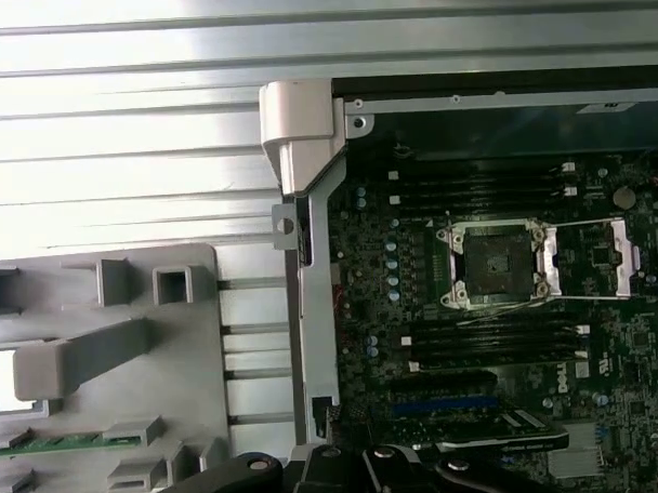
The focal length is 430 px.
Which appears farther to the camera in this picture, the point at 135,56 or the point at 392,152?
the point at 135,56

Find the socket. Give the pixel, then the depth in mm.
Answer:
(496, 263), 364 mm

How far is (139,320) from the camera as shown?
14.02 inches

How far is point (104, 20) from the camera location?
38.4 centimetres

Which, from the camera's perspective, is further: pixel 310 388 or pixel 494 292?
pixel 494 292

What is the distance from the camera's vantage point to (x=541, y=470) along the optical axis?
1.183 feet

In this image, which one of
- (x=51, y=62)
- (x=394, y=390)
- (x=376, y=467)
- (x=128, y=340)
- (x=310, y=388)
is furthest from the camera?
(x=51, y=62)

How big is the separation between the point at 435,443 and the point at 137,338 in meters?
0.244

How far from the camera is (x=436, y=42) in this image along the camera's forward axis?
39.5 centimetres

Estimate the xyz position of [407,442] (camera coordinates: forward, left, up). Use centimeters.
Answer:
(29.5, -5.4, -13.6)

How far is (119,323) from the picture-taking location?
32.9cm

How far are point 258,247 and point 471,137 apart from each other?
7.66 inches

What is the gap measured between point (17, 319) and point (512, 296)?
1.393ft

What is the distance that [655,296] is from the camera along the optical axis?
0.373 metres

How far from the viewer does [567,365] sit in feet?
1.200

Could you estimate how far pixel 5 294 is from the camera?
0.362m

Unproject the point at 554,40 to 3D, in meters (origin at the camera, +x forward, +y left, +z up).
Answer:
(0.399, -0.208, 0.190)

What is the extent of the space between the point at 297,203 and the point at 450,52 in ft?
0.855
